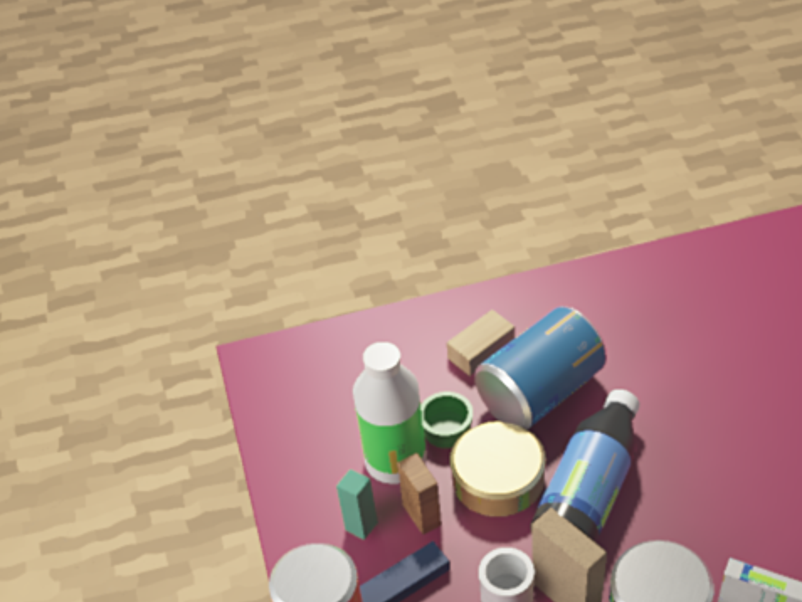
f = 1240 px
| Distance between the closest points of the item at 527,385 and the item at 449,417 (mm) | 14 |
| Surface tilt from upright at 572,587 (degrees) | 0 |
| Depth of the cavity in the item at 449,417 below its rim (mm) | 22 |
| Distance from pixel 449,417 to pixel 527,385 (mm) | 98 |
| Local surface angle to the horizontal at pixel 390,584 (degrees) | 1 |
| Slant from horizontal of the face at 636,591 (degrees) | 0 |
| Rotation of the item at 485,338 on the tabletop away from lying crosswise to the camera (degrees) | 41 |
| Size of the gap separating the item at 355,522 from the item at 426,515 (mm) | 28 |
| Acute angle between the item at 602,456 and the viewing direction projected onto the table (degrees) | 31 |
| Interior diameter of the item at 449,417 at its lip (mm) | 43 |
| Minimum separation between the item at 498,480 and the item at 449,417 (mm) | 9 |
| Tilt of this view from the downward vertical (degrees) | 43 |
